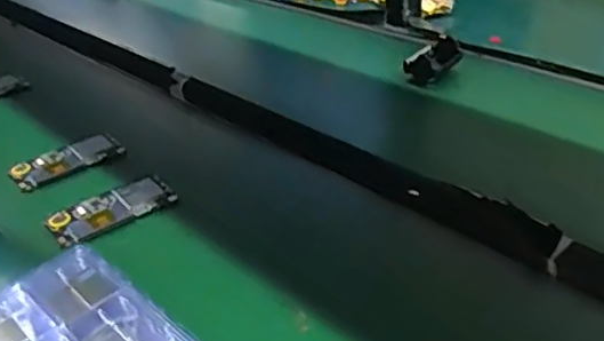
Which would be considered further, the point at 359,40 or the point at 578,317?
the point at 359,40

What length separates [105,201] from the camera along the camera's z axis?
66.8 cm

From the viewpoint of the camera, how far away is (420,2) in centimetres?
102.2

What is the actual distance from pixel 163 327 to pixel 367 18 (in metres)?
0.827

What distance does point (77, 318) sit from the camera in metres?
0.459

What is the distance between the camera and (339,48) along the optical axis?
1.190 m

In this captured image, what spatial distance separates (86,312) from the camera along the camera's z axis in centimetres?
45.9

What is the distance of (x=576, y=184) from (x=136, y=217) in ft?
1.379

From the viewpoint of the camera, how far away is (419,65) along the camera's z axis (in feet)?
2.824

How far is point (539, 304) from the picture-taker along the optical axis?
612 mm

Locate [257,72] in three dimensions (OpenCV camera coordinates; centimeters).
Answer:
(-10.8, -23.7, 159.9)

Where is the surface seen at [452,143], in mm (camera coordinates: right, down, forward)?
(201, -36, 889)

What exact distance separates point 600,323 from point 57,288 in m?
0.469

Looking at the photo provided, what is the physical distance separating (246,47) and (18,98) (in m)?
0.751

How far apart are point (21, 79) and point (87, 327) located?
24.43 inches

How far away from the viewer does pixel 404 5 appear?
3.227 ft

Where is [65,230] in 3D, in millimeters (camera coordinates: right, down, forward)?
(-230, 58, 641)

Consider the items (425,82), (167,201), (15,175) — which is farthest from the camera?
(425,82)

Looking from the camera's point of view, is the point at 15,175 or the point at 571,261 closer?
the point at 571,261

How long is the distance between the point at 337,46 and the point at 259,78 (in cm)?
43.8

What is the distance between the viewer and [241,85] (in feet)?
5.336

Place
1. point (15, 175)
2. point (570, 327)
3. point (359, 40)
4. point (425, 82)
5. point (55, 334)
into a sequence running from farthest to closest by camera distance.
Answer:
point (359, 40) > point (425, 82) > point (15, 175) > point (570, 327) > point (55, 334)
